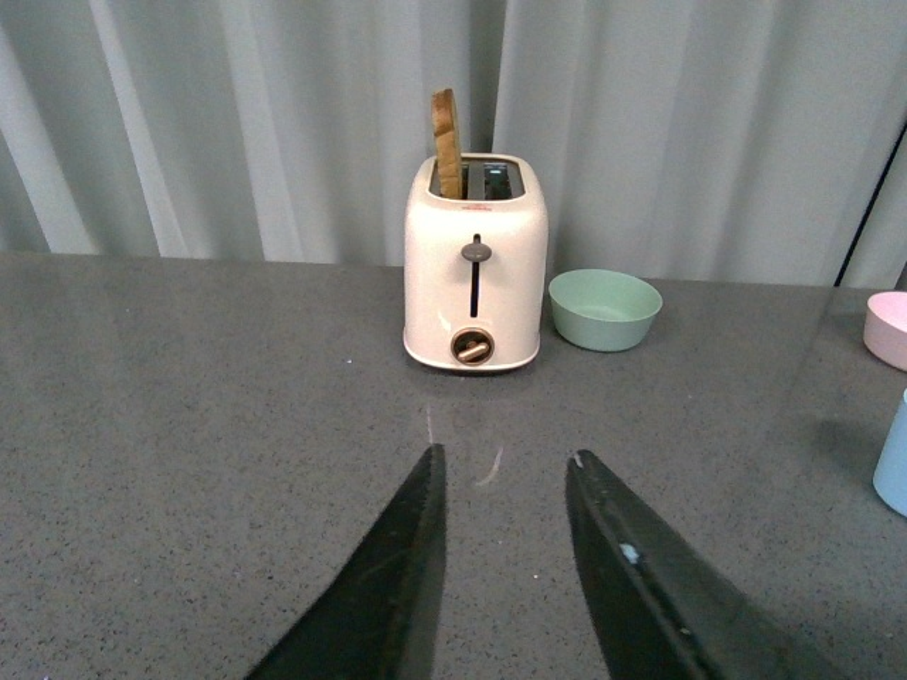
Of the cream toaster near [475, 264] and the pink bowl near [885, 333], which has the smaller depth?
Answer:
The cream toaster
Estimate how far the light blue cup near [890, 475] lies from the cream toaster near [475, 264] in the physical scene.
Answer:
About 0.350 meters
